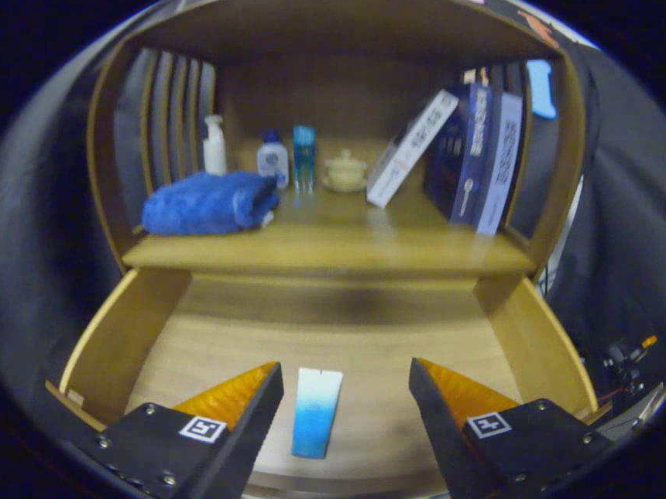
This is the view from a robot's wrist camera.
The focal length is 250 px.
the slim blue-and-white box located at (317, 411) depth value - 0.20m
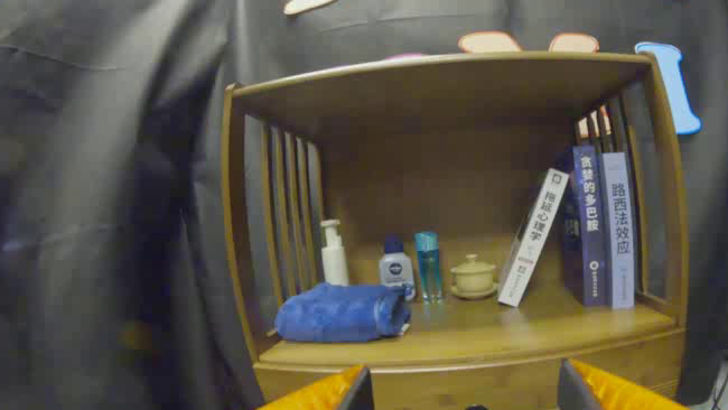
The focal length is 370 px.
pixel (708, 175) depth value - 0.62m
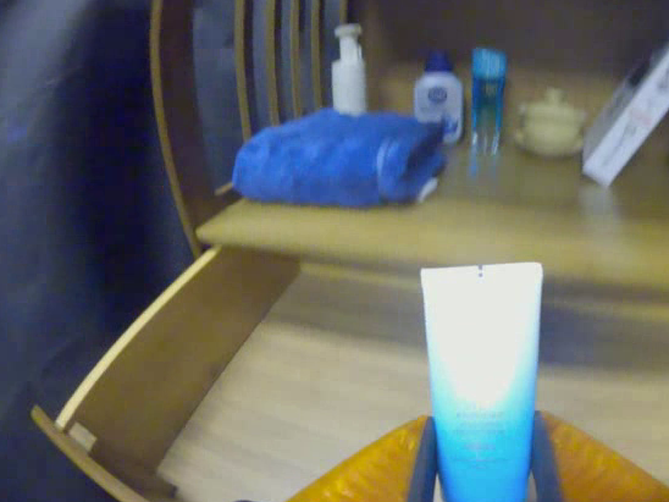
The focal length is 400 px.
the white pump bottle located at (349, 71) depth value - 0.44m
